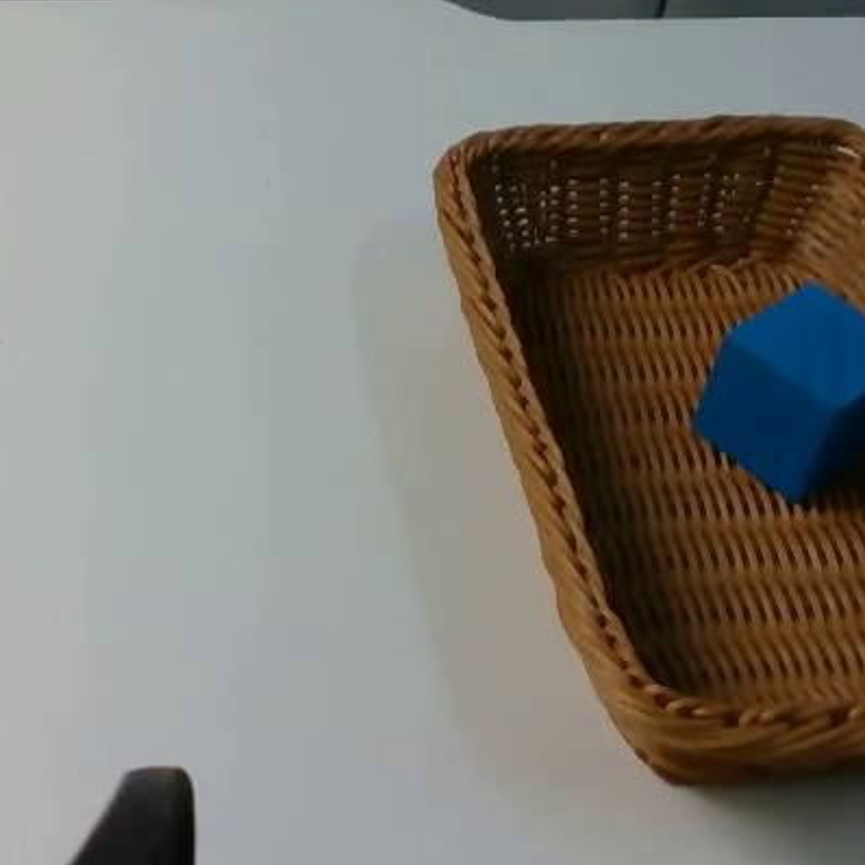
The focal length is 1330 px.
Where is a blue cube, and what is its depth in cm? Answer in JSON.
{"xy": [805, 390], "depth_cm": 46.7}
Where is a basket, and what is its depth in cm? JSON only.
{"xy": [531, 435], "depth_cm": 45.1}
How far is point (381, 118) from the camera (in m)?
0.681
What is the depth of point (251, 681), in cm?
45.8
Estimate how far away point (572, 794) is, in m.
0.433
